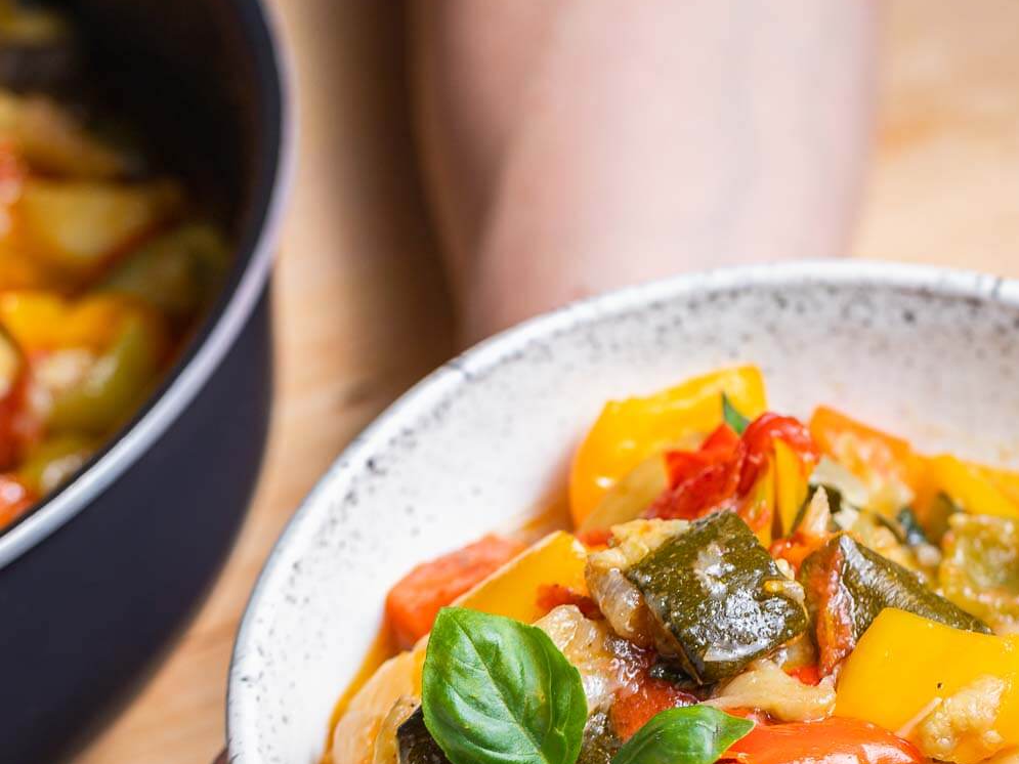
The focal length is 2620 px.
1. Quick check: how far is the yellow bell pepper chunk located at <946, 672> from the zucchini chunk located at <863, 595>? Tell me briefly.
Best guess: 0.024m.
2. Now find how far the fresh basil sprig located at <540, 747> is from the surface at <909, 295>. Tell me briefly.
About 0.132m, straight-line.
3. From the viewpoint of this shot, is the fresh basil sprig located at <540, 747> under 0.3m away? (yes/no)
No.
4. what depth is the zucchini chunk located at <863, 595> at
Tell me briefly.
The camera is 0.434m from the zucchini chunk located at <863, 595>.
